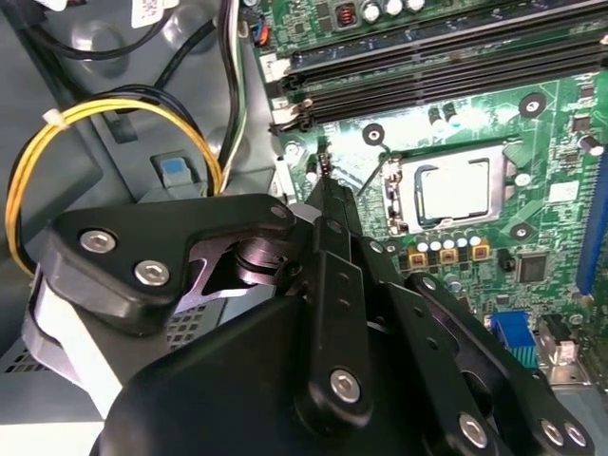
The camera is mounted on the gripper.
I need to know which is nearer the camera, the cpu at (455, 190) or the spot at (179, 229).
the spot at (179, 229)

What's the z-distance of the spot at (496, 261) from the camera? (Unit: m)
0.232 m

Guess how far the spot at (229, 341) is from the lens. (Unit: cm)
7.0 cm

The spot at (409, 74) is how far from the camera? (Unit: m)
0.172 m

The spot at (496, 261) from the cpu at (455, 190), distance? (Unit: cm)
6.4 cm

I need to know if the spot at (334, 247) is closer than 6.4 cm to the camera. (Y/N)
N

